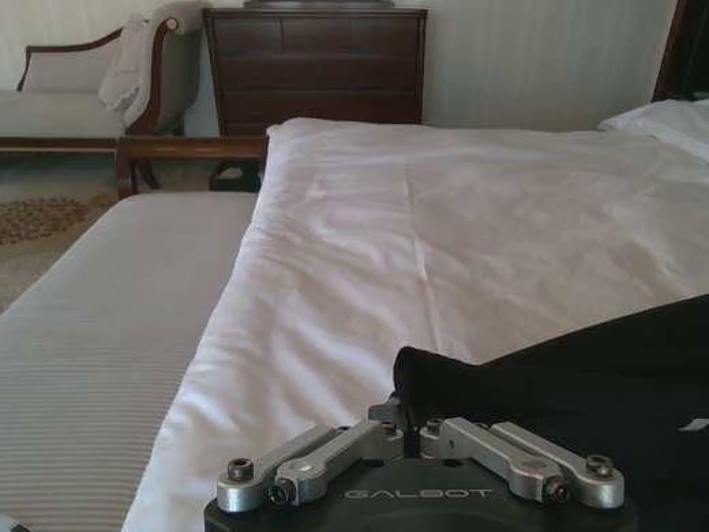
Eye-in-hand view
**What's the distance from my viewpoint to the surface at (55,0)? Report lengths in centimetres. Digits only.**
322.1

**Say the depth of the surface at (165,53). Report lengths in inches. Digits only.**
105.7

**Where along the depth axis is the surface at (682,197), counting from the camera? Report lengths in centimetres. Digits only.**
105.8

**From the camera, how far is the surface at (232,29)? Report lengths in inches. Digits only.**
112.2

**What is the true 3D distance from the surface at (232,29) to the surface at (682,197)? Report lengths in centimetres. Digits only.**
245.8

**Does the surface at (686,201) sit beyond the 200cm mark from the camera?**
no

